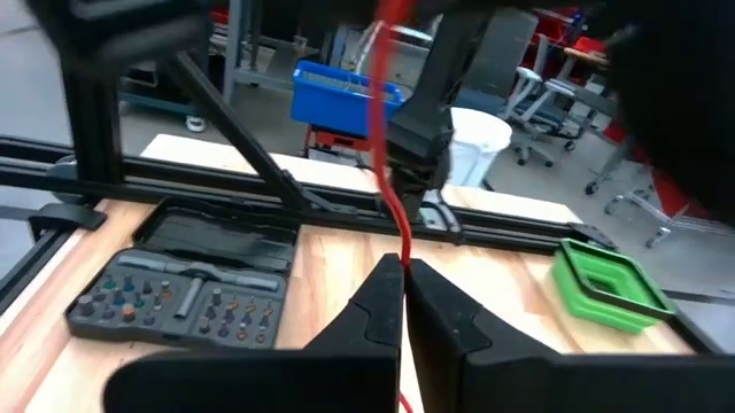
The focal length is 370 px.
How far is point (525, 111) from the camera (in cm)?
317.6
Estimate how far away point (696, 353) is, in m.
0.461
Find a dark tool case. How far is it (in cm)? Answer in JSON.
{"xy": [187, 291], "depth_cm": 31.9}
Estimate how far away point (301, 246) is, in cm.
43.6
